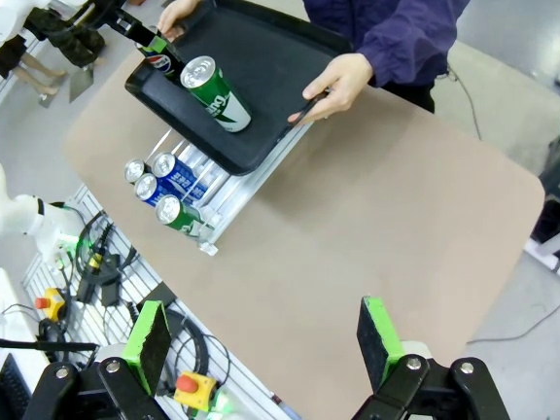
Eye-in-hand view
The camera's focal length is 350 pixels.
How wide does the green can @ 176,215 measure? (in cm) 4.6 centimetres.
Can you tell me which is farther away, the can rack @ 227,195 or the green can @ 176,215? The can rack.
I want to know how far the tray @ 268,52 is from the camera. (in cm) 60.8 centimetres.
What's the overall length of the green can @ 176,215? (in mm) 93 millimetres.
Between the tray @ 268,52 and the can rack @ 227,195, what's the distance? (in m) 0.293 metres.
